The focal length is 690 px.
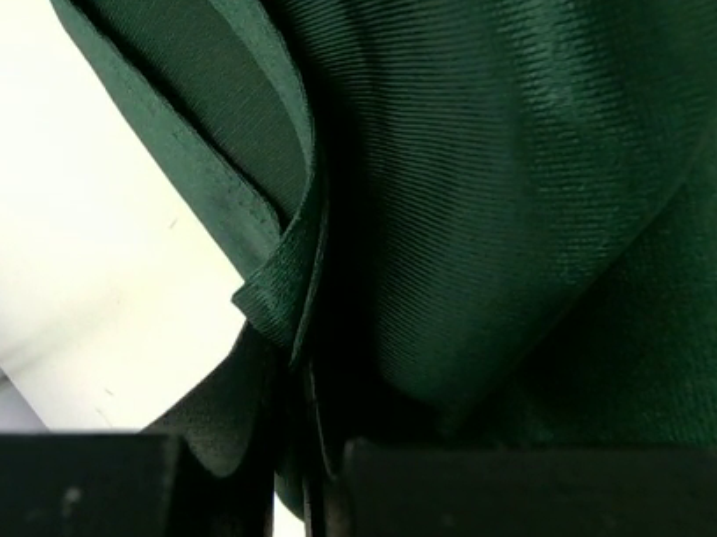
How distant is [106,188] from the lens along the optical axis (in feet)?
0.687

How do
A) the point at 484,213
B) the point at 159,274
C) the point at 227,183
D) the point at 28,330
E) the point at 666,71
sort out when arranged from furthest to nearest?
the point at 28,330 > the point at 159,274 > the point at 227,183 > the point at 484,213 > the point at 666,71

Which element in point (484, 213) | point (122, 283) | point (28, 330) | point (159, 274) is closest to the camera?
point (484, 213)

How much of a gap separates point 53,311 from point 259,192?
27.9 centimetres

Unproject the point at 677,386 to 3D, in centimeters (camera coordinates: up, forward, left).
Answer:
(-1.4, 8.5, -3.8)

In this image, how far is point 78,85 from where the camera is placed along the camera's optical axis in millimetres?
185

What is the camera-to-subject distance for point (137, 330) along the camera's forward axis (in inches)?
10.26

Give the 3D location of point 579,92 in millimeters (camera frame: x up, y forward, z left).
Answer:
(18, 71, -22)

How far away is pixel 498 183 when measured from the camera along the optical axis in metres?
0.084

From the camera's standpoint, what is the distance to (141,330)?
10.10 inches

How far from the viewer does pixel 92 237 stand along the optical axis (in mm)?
246

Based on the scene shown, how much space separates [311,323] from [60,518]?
8.3cm

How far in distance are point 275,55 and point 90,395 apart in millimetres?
349

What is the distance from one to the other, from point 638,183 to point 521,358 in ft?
0.111

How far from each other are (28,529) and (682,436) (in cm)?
7.9

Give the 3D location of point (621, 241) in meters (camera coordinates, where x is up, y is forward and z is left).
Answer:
(0.003, 0.078, -0.029)

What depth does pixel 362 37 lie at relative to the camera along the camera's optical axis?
0.092m

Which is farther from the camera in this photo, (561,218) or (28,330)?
(28,330)

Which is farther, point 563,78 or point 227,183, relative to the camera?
point 227,183

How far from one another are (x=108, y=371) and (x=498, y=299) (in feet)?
0.936

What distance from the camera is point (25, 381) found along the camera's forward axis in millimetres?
605

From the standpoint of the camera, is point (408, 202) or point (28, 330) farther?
point (28, 330)

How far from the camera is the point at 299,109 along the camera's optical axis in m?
0.107
